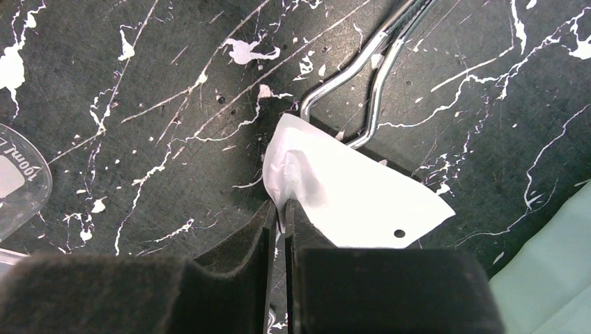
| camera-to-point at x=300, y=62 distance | 125 mm. |
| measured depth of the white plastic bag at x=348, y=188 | 146 mm. |
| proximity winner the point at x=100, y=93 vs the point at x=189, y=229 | The point at x=100, y=93. |
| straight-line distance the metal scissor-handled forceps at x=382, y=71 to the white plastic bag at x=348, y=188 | 55 mm. |
